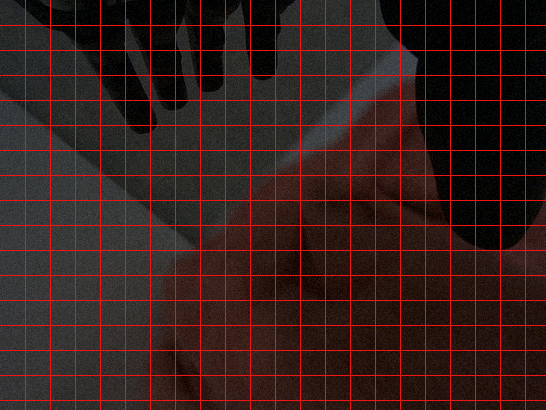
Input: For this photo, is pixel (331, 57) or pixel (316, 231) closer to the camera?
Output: pixel (316, 231)
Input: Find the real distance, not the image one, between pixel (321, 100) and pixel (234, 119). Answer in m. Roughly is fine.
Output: 0.14
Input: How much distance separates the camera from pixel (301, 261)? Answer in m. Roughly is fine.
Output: 0.21
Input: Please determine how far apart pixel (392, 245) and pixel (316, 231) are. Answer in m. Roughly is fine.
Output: 0.05
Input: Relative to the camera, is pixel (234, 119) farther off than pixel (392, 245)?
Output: yes
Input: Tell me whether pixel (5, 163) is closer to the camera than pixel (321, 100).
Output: yes
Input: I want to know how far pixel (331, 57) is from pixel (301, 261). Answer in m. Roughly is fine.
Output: 0.40
